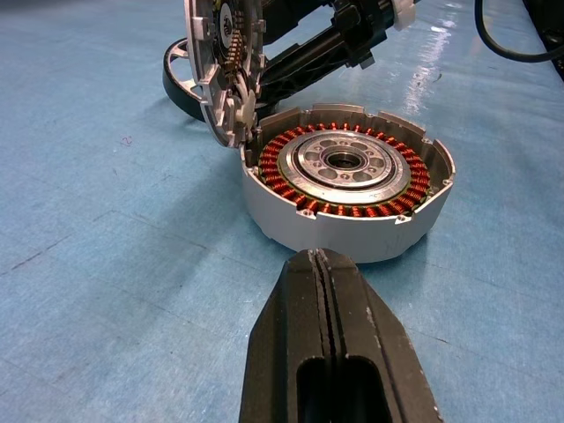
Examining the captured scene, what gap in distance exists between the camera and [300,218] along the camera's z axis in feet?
0.417

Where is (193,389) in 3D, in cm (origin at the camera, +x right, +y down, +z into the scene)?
(-2.8, 5.3, 10.6)

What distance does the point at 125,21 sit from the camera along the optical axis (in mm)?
378

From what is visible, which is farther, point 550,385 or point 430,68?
point 430,68

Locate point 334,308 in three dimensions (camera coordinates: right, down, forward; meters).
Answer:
(0.010, 0.019, 0.070)

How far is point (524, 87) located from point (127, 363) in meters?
0.371

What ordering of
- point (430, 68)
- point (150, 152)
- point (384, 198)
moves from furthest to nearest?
point (430, 68) → point (150, 152) → point (384, 198)

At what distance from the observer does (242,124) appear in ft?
0.479

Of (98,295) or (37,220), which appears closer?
(98,295)

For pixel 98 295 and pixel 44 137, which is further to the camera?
pixel 44 137

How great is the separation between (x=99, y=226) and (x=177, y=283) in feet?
0.163

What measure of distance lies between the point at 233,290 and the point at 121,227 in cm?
6.1

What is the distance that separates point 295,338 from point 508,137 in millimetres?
245

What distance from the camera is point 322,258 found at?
3.44 inches

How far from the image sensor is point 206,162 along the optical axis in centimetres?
19.3

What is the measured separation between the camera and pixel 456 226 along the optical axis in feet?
0.552

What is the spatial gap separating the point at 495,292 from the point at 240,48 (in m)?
0.145

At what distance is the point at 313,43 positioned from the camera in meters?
0.191

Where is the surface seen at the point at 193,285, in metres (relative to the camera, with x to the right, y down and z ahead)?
(-0.035, 0.027, 0.134)

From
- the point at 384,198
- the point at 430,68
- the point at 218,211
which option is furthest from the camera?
the point at 430,68

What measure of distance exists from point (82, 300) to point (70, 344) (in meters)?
0.017

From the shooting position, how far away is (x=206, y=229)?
156mm

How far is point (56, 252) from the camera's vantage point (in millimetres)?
141
